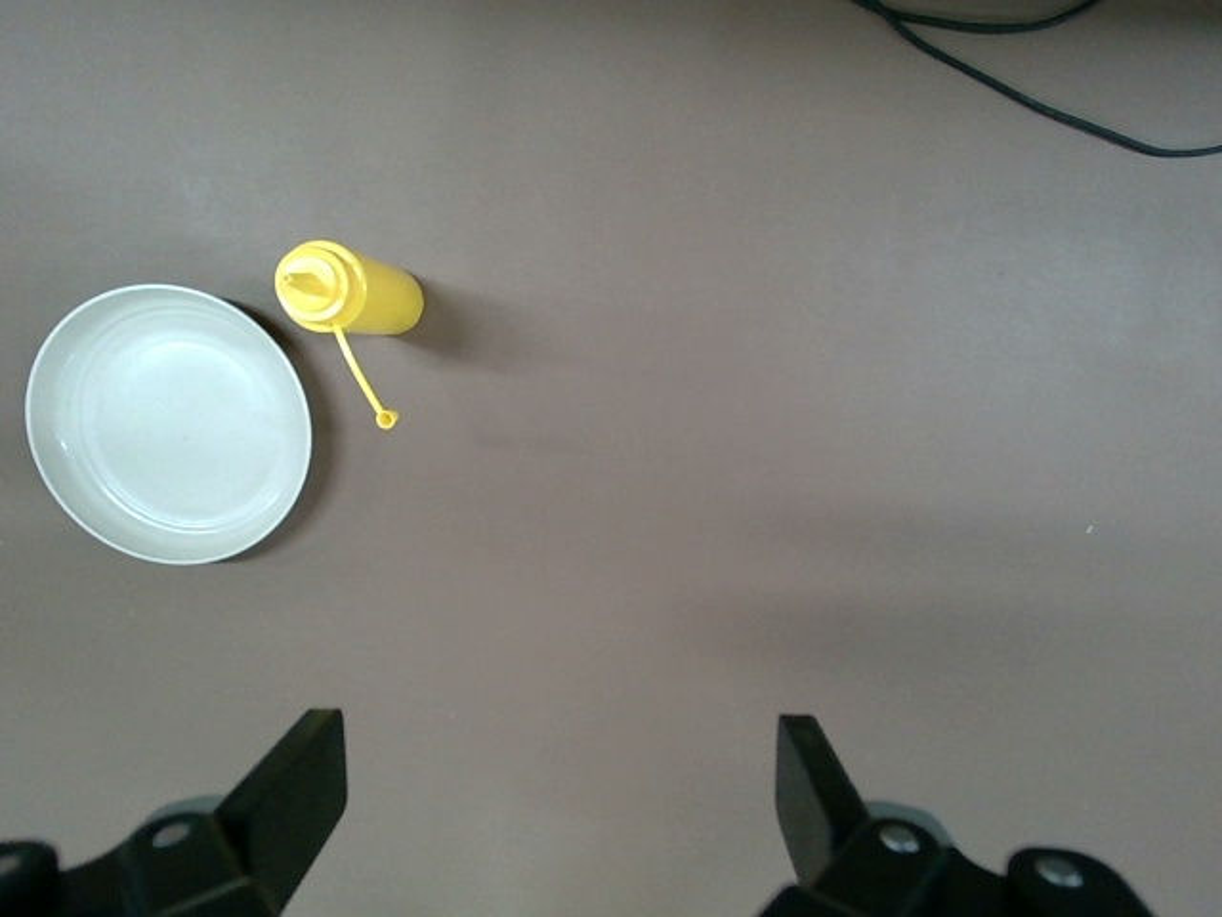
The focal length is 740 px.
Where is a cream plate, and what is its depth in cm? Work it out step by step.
Pixel: (167, 411)
Edge pixels: (27, 424), (310, 424)
Apparent size = 310 - 27 = 283 px
Actual size: about 19.7 cm
Distance from the camera = focal length * actual size / apparent size = 740 * 19.7 / 283 = 51.5 cm
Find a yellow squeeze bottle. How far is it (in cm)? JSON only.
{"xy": [337, 291], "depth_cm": 38.8}
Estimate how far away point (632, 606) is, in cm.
56.4
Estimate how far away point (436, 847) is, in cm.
59.6
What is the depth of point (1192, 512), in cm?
55.5
